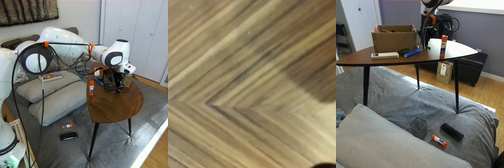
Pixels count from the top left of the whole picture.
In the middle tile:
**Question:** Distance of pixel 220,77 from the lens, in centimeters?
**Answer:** That's 16.4 centimeters.

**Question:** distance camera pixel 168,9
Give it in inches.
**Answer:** Looks like 6.2 inches.

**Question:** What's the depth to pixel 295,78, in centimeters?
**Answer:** Pixel 295,78 sits about 15.8 centimeters away.

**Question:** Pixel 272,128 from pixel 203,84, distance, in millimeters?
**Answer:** Close to 33 millimeters.

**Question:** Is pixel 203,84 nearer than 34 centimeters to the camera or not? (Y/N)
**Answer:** Y

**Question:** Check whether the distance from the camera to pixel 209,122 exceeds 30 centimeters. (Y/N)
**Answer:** N

